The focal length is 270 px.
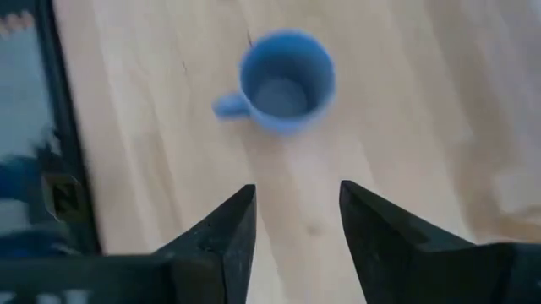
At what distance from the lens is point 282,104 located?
1.075 ft

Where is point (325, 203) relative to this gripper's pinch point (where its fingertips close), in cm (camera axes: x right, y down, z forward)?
(5.2, 4.0, 20.6)

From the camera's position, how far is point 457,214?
31.1cm

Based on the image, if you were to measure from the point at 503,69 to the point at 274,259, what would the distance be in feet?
1.164

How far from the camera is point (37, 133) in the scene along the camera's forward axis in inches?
12.63

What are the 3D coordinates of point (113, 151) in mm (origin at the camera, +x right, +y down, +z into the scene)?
(-187, 0, 326)

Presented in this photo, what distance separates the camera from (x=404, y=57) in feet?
1.092

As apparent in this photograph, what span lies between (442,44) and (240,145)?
0.905ft

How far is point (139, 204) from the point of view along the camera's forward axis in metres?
0.318

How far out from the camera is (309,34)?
0.338 metres

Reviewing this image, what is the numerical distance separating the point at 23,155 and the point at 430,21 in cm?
51.1

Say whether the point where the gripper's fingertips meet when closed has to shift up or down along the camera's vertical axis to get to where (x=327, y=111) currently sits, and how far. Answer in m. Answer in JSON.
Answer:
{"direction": "up", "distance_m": 0.067}

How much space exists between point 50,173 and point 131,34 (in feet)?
0.621

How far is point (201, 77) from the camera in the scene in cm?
33.4

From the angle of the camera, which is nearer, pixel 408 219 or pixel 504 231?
pixel 408 219

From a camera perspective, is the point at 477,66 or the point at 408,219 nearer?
the point at 408,219

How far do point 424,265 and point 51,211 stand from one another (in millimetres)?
346

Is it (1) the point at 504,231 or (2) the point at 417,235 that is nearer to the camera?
(2) the point at 417,235

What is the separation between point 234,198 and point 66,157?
317 mm

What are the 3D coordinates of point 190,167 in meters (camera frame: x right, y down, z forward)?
(-0.094, 0.019, 0.322)

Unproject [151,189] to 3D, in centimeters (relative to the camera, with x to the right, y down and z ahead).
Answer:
(-13.9, 4.4, 32.0)

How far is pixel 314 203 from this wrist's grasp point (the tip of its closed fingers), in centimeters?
21.3

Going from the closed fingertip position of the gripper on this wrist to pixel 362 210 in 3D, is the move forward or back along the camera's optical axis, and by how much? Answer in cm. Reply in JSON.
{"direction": "back", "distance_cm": 2.7}

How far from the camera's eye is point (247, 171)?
1.051 ft

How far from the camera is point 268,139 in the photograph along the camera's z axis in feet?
1.064
